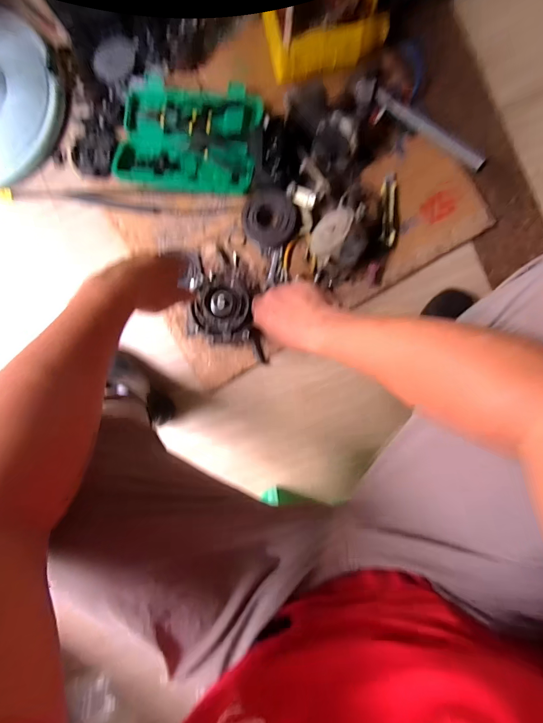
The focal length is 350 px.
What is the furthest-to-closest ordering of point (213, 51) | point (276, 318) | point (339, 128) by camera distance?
point (213, 51), point (339, 128), point (276, 318)

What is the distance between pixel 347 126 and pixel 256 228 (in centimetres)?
25.2

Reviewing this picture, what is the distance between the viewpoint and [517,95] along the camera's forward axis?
0.779 meters

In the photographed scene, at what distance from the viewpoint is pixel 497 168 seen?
72.1 cm

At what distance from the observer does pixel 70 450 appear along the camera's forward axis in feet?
0.902

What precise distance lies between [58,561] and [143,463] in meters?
0.109

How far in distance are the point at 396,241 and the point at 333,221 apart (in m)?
0.155

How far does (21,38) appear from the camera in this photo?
31.74 inches

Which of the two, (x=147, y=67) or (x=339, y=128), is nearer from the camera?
(x=339, y=128)

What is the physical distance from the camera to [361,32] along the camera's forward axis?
0.664 meters

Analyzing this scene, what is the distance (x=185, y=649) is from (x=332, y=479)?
0.514m

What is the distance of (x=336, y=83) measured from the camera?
0.806 metres

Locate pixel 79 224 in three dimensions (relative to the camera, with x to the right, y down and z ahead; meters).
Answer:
(-0.440, -0.315, 0.807)

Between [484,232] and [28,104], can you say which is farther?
[28,104]

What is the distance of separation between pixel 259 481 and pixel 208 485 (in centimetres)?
42.2

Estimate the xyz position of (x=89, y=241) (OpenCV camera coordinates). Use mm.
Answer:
(-422, -278, 816)

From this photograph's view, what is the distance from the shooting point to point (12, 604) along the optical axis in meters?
0.210

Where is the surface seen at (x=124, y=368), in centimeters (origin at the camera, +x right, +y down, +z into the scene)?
(-29.7, 1.5, 71.5)

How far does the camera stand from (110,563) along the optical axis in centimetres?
31.1

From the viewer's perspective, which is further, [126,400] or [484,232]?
[484,232]

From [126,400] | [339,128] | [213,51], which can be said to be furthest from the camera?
[213,51]

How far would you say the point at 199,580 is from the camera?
14.12 inches

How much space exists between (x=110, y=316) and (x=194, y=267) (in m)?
0.471
